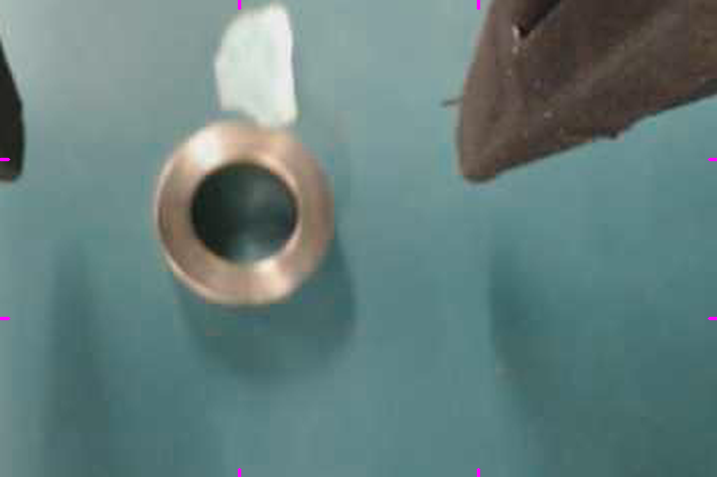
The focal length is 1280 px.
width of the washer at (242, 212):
2.3 cm
